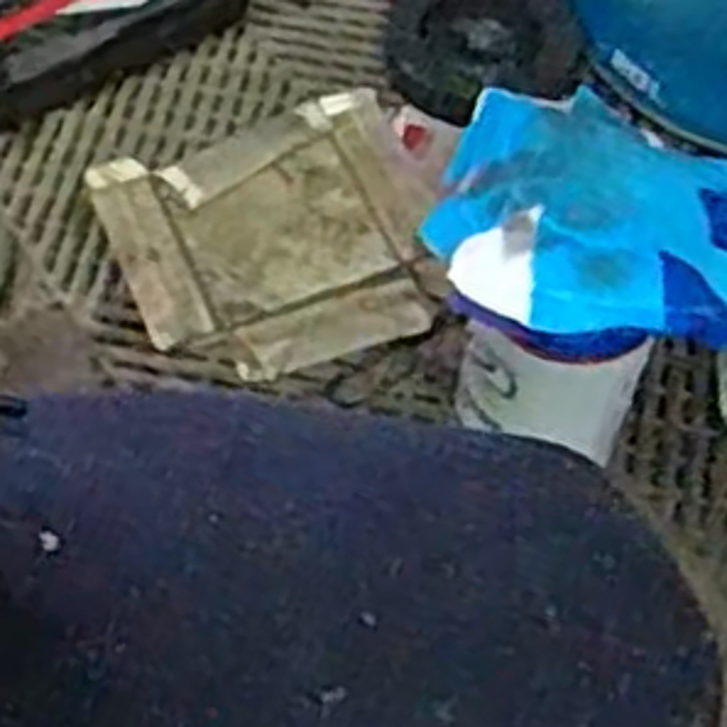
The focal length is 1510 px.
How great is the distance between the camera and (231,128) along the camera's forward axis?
91.4cm

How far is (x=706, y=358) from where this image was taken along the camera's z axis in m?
0.80

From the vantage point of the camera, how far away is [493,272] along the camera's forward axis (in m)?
0.60

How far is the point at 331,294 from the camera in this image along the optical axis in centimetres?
85.0

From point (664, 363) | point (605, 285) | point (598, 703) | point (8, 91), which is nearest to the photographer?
point (598, 703)

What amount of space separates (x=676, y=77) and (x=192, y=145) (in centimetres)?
29.1

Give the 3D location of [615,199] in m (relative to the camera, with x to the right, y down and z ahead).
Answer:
(0.101, -0.066, 0.614)

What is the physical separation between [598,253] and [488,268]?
4.3cm

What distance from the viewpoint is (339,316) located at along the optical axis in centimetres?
84.7

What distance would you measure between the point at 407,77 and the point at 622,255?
1.211ft

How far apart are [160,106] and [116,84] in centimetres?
3.2

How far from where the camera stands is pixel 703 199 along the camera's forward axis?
0.62 metres

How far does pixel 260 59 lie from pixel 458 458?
560mm

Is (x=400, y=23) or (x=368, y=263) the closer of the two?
(x=368, y=263)

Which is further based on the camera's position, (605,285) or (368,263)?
(368,263)

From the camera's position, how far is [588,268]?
0.60 metres

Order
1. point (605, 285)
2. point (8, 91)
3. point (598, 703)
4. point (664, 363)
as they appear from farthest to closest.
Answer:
1. point (8, 91)
2. point (664, 363)
3. point (605, 285)
4. point (598, 703)

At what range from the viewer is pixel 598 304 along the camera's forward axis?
1.931ft

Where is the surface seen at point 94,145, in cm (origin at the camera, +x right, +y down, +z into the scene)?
(-16.5, -13.3, 91.2)

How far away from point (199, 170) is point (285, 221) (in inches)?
2.52

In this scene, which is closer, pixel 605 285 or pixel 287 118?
pixel 605 285

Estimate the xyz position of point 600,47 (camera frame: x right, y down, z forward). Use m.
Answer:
(0.144, -0.192, 0.919)

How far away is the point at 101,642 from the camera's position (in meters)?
0.40
